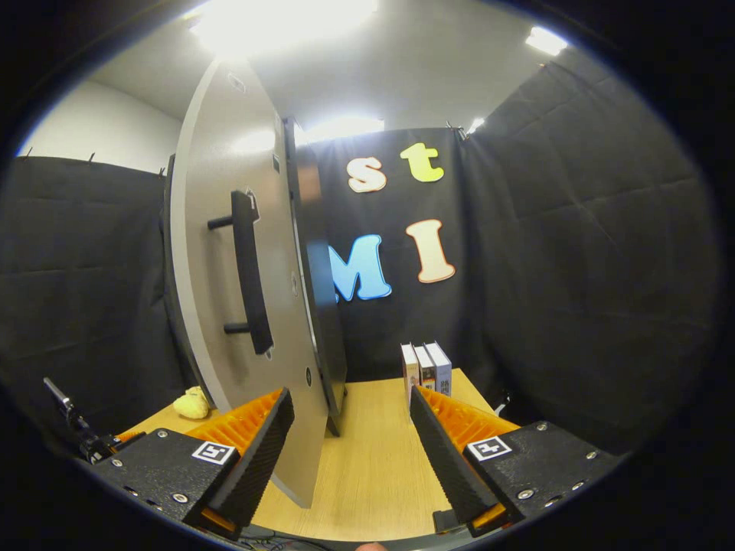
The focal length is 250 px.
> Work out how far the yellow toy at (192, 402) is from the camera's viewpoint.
~58.3 centimeters
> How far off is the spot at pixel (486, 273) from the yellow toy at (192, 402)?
~125.0 centimeters
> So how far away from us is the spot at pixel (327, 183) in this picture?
~104.1 centimeters
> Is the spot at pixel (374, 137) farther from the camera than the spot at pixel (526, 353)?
yes
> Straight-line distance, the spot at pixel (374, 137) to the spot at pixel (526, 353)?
~126.4 centimeters
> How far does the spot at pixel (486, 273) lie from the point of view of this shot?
~89.1 centimeters
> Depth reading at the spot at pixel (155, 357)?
~81.5 centimeters
